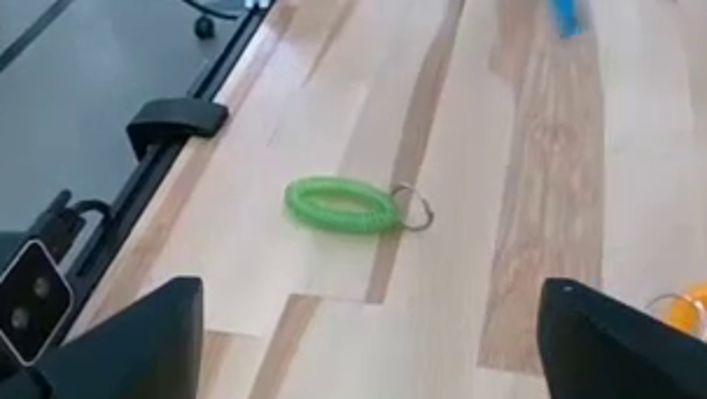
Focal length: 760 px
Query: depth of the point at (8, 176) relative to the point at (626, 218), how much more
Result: About 151.7 cm
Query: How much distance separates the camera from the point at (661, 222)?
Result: About 35.2 cm
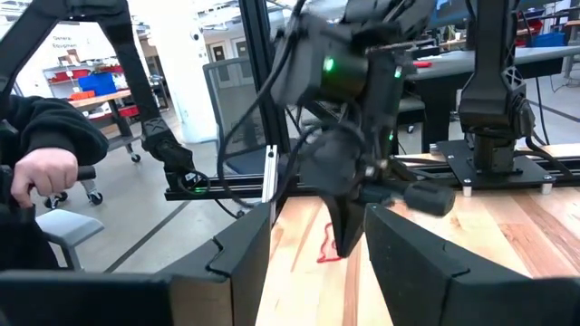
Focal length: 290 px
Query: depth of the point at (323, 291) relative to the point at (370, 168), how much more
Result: About 8.4 cm
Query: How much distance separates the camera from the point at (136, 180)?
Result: About 344.3 cm
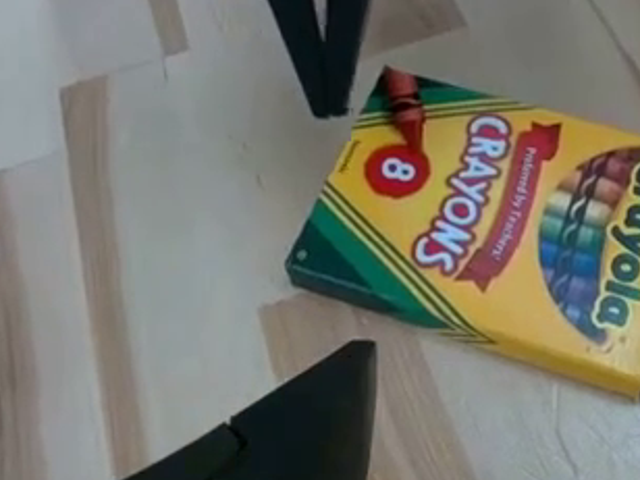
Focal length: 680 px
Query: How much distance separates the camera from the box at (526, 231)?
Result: About 17.1 cm
